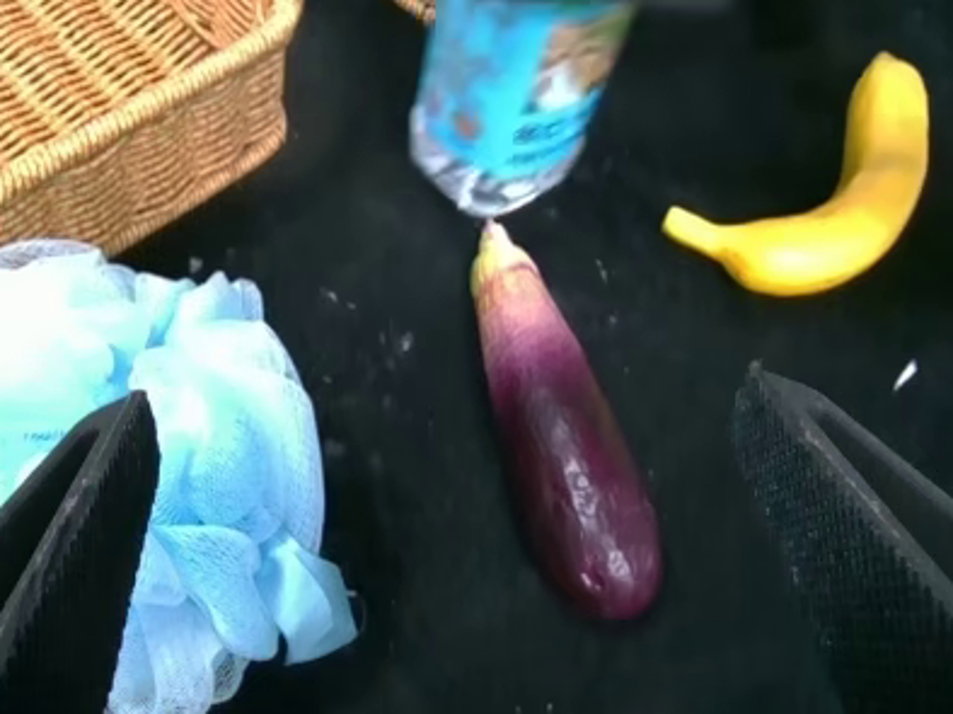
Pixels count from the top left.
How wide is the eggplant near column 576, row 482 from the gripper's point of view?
4.0 cm
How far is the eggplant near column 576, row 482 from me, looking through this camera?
26.9 cm
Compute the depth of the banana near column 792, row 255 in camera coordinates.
33.9 cm
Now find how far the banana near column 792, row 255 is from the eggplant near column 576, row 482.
16.2 cm
